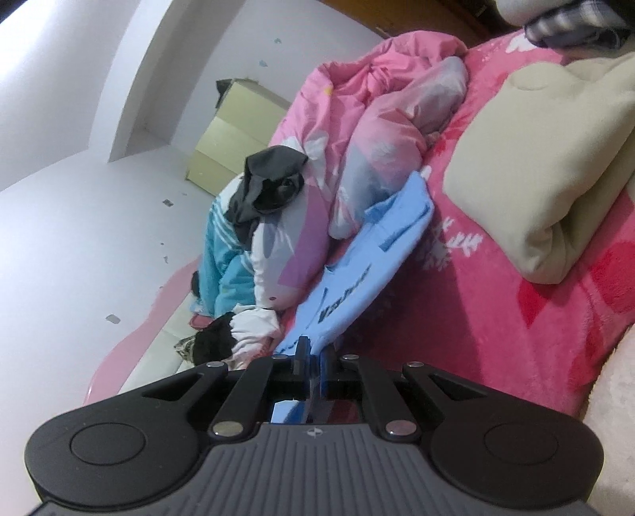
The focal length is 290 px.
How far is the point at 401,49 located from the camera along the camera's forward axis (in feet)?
2.57

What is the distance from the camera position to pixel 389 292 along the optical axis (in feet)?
1.30

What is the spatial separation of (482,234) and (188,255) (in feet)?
6.60

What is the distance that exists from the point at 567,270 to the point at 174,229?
7.547 feet

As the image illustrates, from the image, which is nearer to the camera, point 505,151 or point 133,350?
point 505,151

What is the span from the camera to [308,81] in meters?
0.87

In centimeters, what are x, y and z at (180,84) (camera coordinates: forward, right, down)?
(234.4, -136.1, -189.7)

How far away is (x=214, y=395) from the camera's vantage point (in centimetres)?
7.4

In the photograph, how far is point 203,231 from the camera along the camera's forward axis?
2.23 meters

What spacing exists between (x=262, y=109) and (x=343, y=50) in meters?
0.92

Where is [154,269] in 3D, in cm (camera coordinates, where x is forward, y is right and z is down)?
(172.4, -103.8, -1.3)

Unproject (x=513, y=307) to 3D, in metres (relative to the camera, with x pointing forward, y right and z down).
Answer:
(0.188, 0.150, 0.027)

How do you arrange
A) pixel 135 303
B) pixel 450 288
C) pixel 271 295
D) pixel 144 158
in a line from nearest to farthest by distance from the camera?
pixel 450 288, pixel 271 295, pixel 135 303, pixel 144 158

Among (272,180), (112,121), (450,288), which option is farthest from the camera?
(112,121)

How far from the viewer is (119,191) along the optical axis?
1940 millimetres

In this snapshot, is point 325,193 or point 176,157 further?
point 176,157

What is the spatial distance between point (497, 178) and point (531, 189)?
2.13 inches

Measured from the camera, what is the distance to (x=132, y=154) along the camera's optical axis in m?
2.29

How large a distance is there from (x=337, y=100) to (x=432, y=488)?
94.1cm

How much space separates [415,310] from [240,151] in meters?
2.36

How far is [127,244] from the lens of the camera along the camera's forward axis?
171.0 cm

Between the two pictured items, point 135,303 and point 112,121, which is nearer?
point 135,303

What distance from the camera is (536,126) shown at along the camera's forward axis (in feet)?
0.58
